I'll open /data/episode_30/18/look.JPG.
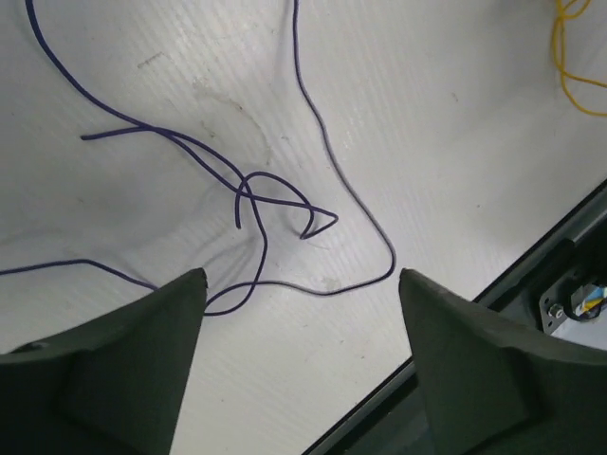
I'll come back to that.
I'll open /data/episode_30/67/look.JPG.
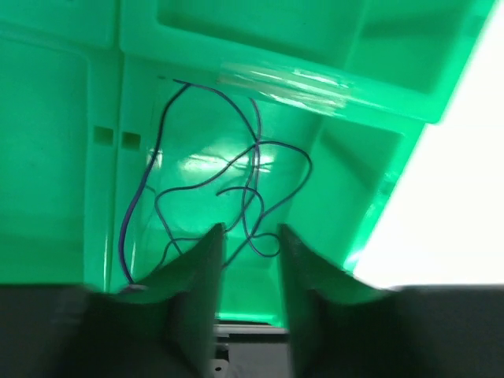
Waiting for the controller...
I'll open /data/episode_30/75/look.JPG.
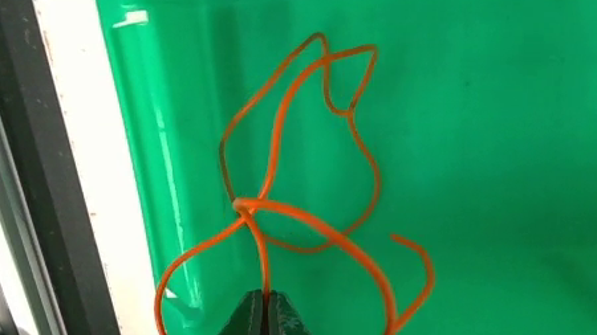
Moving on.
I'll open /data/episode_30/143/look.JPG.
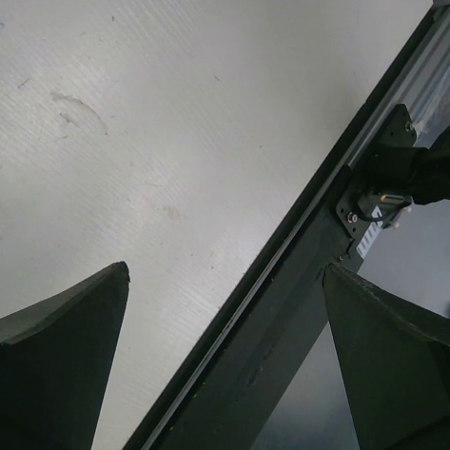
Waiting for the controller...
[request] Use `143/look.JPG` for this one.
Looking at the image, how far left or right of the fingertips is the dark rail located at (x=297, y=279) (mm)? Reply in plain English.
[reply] The horizontal offset in the image from the tool tip to the dark rail located at (x=297, y=279) is 85 mm right.
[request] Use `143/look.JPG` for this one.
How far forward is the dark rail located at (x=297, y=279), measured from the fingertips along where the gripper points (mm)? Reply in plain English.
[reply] The forward offset of the dark rail located at (x=297, y=279) from the gripper's fingertips along the approach axis is 159 mm.
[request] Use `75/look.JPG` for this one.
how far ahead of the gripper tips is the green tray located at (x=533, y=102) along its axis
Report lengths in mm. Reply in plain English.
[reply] The green tray located at (x=533, y=102) lies ahead of the gripper tips, along the gripper axis, by 66 mm.
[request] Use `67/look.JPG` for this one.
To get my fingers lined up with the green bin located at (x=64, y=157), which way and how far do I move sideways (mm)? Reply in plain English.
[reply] The left-right offset of the green bin located at (x=64, y=157) with respect to the end effector is 114 mm left.
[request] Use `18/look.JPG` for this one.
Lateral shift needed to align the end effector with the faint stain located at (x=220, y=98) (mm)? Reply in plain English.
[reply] The off-center distance of the faint stain located at (x=220, y=98) from the gripper centerline is 34 mm left.
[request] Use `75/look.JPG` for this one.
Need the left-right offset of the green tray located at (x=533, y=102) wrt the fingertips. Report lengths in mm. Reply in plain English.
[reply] The sideways correction needed to align the end effector with the green tray located at (x=533, y=102) is 90 mm right.
